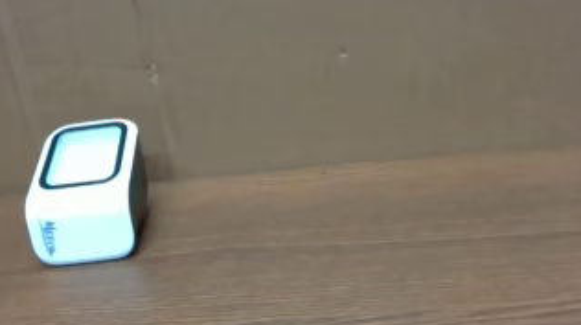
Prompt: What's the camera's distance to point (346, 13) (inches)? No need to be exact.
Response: 23 inches

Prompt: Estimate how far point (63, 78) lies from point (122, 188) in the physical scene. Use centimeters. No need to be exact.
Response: 19 centimeters

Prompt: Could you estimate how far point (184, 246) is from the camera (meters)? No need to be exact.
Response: 0.51 meters

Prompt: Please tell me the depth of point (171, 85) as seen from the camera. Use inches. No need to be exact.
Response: 24 inches

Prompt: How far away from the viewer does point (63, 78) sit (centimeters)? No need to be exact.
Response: 62 centimeters

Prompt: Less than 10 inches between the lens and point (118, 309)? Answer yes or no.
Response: no

